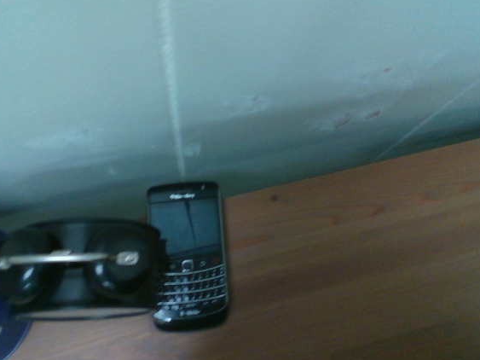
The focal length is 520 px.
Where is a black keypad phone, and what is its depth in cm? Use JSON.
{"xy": [187, 253], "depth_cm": 38.9}
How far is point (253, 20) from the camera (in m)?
0.218
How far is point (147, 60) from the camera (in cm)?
22.8
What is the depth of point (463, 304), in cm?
40.5
